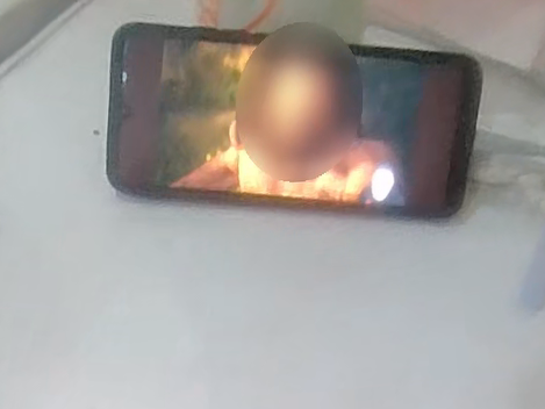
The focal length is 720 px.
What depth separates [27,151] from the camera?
0.37 metres

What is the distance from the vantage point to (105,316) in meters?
0.29

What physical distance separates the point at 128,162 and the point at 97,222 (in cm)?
3.2

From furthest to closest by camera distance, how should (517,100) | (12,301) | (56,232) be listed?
(517,100) > (56,232) > (12,301)

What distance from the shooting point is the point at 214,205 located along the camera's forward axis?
34.5 centimetres

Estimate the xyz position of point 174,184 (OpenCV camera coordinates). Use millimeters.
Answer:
(-46, -10, 343)

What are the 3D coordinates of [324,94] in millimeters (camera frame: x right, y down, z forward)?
(24, -51, 333)

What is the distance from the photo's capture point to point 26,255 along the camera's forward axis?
31.0cm

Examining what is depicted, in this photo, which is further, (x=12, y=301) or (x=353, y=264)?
(x=353, y=264)

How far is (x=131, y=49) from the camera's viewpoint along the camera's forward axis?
327mm

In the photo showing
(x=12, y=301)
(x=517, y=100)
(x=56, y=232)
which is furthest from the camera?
(x=517, y=100)

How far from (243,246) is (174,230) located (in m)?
0.03

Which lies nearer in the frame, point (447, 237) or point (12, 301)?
point (12, 301)

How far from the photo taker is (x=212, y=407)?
0.26 m

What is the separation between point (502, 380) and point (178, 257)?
144 mm

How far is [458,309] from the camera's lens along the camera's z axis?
30.9cm

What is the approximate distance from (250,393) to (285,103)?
137 millimetres

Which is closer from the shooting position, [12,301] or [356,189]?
[12,301]

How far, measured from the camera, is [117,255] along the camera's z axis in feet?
1.04

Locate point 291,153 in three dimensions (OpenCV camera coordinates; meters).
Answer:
(0.009, -0.024, 0.341)

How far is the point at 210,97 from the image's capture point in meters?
0.33

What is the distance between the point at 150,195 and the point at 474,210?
16.2 centimetres

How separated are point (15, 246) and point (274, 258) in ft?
0.37
